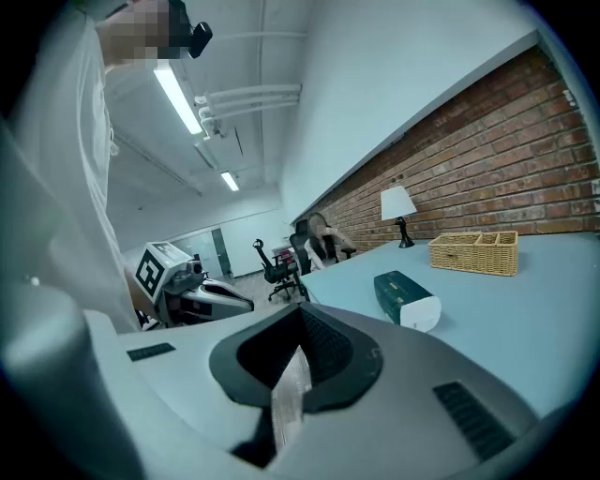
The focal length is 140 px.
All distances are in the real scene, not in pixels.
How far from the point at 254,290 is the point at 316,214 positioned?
108.47 inches

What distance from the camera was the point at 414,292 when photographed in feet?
0.72

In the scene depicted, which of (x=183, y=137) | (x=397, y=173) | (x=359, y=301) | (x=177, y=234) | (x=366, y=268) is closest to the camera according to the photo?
(x=359, y=301)

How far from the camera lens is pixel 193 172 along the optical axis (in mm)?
3286

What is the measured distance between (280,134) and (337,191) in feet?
6.91

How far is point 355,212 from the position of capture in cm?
142.9

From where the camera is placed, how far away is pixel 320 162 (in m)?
1.61

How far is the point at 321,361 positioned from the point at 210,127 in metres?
2.70

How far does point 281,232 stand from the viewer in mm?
5115

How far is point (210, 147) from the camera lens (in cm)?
221.7

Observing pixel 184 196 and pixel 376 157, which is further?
pixel 184 196

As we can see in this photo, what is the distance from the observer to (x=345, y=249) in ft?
4.29

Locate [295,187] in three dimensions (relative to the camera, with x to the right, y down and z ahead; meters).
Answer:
(-0.094, -1.092, 2.987)

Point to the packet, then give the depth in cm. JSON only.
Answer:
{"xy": [405, 296], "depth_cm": 22.3}

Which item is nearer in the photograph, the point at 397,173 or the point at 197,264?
the point at 197,264

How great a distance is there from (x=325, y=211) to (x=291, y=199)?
1.78 m

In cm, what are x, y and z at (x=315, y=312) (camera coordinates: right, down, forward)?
(1.1, 5.2, 9.1)

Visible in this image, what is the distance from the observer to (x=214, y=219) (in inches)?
185.51
